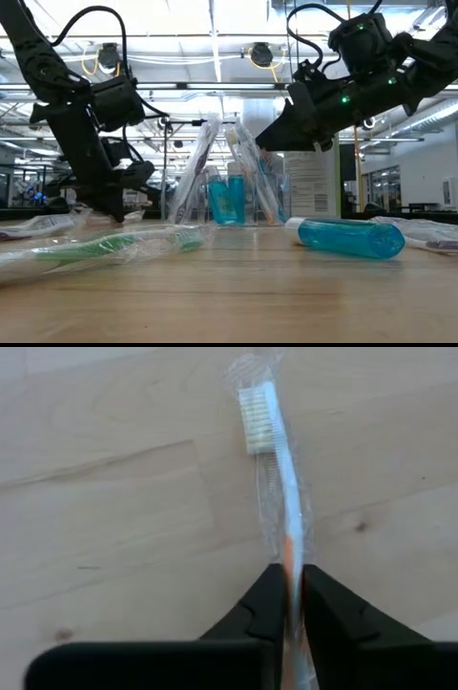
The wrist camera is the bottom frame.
wrist view, fingers at the wrapped toothbrush at [274, 471], up or down?
A: down
B: up
-> B: up
how much left or right till im lined up with the wrapped toothbrush at [274, 471]
-> Left: 0.6 centimetres
What's the camera depth reading for the wrapped toothbrush at [274, 471]?
A: 10.4 centimetres
B: 22.2 centimetres
-> A: 10.4 centimetres
